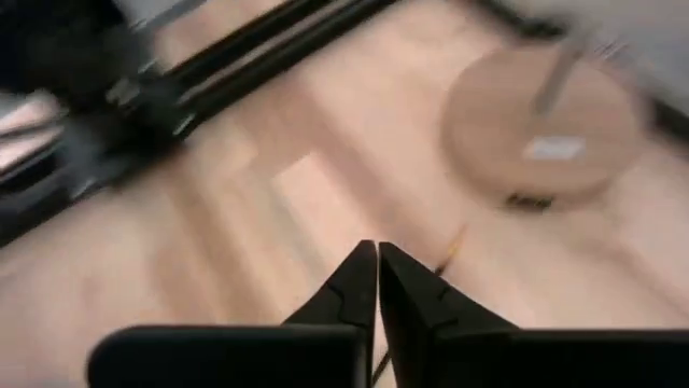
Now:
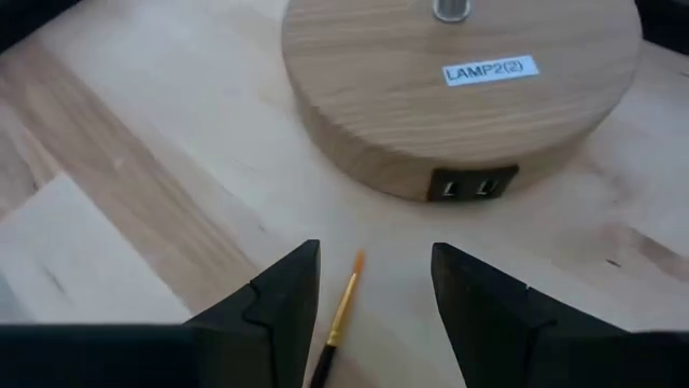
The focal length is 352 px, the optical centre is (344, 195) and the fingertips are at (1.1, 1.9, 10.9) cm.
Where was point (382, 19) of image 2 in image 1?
[504, 108]
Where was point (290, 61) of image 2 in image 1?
[452, 124]
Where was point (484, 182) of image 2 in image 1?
[538, 201]
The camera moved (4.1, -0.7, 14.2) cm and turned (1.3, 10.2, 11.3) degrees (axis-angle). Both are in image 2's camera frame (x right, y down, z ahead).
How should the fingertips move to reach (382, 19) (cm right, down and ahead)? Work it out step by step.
Match in image 1: (504, 108)
Lens distortion: small
Corrected for the turn = (504, 108) rotated by (-1.3, -10.2, -11.3) degrees = (415, 99)
Parallax in y = 99 - 19 = 80 px
Pixels from centre = 99 - 195 = -96 px
Depth = (focal length · move down - pixels from centre · move ahead) / parallax = (352 · (-0.7) - (-96) · 14.2) / 80 = (-246.4 - (-1363.2)) / 80 = 1116.8 / 80 = 14.0 cm
Right of the camera = (x - centre x) · depth / focal length = (382 - 344) · 14.0 / 352 = 1.5 cm
Down from the camera = (y - centre y) · depth / focal length = (19 - 195) · 14.0 / 352 = -7.0 cm
Offset = (right, down, depth) - fingertips = (1.5, -7.0, 14.0) - (1.1, 1.9, 10.9) = (0.4, -8.9, 3.1) cm
Between the fingers? no
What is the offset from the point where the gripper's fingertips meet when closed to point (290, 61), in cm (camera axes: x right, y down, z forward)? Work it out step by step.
Match in image 1: (452, 124)
Lens distortion: small
Corrected for the turn = (452, 124) rotated by (-1.3, -10.2, -11.3) degrees = (372, 122)
Parallax in x = 372 - 290 = 82 px
Pixels from centre = 372 - 344 = 28 px
Depth = (focal length · move right - pixels from centre · move ahead) / parallax = (352 · 4.1 - 28 · 14.2) / 82 = (1443.2 - 397.6) / 82 = 1045.6 / 82 = 12.8 cm
Right of the camera = (x - centre x) · depth / focal length = (290 - 344) · 12.8 / 352 = -2.0 cm
Down from the camera = (y - centre y) · depth / focal length = (61 - 195) · 12.8 / 352 = -4.9 cm
Offset = (right, down, depth) - fingertips = (-2.0, -4.9, 12.8) - (1.1, 1.9, 10.9) = (-3.1, -6.8, 1.9) cm
Between the fingers? no
